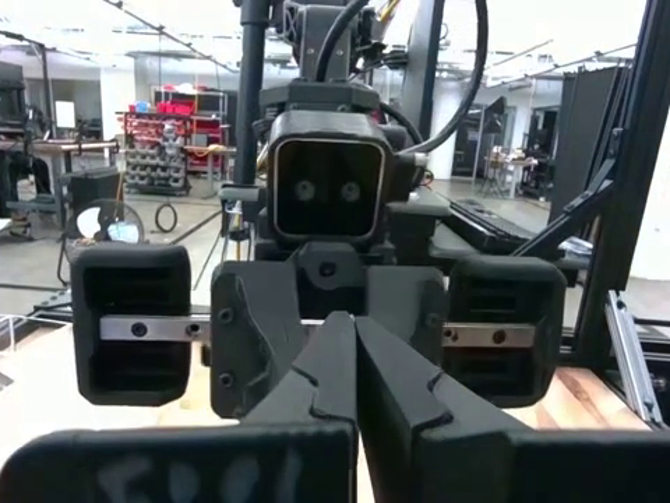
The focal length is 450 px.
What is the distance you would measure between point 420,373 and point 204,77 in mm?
5062

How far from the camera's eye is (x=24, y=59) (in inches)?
166.64

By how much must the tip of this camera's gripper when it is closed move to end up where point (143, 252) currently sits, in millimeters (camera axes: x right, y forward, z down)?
(-75, 50, -20)

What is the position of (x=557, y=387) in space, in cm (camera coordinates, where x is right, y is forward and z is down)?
(25.9, 53.3, 15.9)

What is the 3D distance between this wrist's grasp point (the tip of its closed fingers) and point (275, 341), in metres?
0.041

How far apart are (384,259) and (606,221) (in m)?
0.457

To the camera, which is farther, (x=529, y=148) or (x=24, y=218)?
(x=529, y=148)

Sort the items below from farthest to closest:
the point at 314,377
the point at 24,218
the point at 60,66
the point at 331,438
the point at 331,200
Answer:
the point at 60,66, the point at 24,218, the point at 331,200, the point at 314,377, the point at 331,438

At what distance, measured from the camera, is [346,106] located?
0.234 metres

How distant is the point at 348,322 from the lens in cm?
10.0

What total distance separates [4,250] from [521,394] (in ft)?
13.436

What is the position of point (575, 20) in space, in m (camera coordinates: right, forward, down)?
(2.282, 4.366, -2.193)

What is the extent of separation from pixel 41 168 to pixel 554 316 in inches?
175.94

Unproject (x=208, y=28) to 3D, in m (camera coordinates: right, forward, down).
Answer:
(-1.274, 4.496, -2.240)

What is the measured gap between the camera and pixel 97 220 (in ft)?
9.948

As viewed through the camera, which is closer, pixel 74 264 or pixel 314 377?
pixel 314 377

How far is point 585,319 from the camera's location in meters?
0.574

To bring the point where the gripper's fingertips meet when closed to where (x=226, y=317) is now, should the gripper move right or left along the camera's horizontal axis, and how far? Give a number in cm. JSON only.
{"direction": "left", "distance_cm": 4.3}

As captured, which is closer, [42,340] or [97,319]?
[97,319]

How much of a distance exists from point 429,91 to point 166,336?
2.796 ft

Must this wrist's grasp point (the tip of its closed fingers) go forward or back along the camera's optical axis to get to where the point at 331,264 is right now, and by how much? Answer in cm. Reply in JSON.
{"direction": "forward", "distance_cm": 7.4}

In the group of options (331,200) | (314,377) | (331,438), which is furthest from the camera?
(331,200)

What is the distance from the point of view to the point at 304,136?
0.173 metres

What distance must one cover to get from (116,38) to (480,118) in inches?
144.12

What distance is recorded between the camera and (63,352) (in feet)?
1.670

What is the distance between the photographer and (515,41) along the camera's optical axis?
4433 mm

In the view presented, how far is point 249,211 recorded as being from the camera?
902mm
